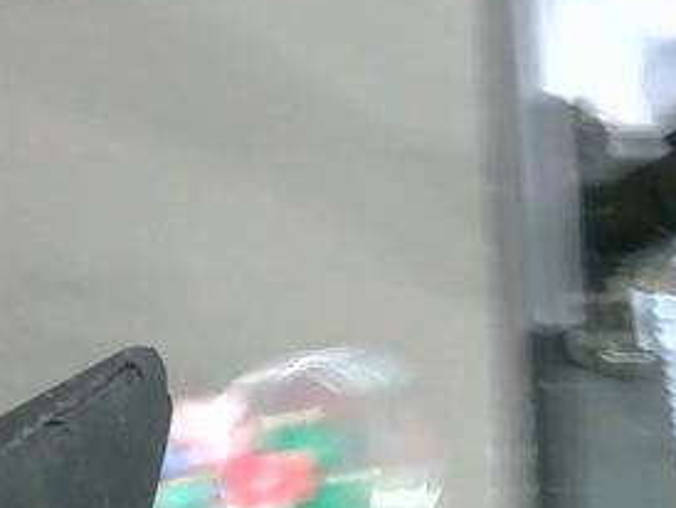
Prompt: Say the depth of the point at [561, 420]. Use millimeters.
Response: about 520 mm

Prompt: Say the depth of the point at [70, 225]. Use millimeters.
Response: about 402 mm

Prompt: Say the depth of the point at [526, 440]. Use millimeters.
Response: about 498 mm

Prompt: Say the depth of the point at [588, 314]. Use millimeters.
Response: about 565 mm

